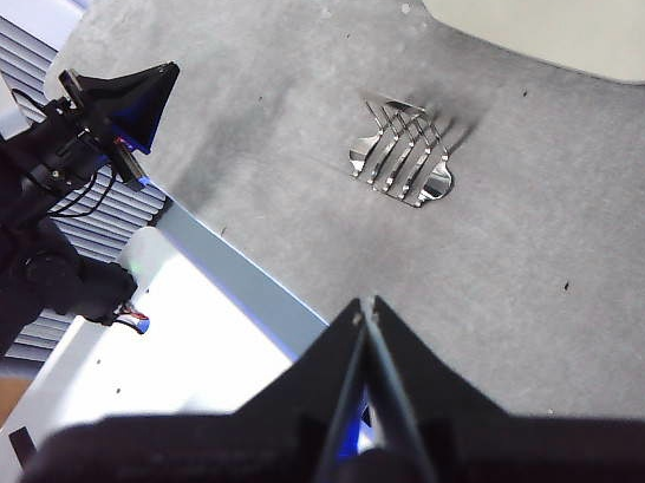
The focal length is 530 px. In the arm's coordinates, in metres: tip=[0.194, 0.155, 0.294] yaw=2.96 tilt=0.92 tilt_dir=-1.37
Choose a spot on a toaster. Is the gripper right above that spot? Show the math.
Toaster: pixel (624, 4)
Spot straight below the gripper: (551, 426)
Error right in the image ~ 0.090 m
Error up in the image ~ 0.219 m
Image right, in the arm's axes = (cos(yaw), sin(yaw)) = (cos(2.96), sin(2.96)) = (-0.984, 0.181)
Image up, in the arm's axes = (-sin(yaw), cos(yaw)) = (-0.181, -0.984)
Move = error right * image right + error up * image up = 0.090 * (-0.984, 0.181) + 0.219 * (-0.181, -0.984) = (-0.128, -0.199) m
New position = tip + move = (0.194, 0.155) + (-0.128, -0.199) = (0.066, -0.044) m
Distance to move = sqrt((-0.128)**2 + (-0.199)**2) = 0.237 m
Lined up (within 0.02 m)? 0.237 >= 0.02, so no
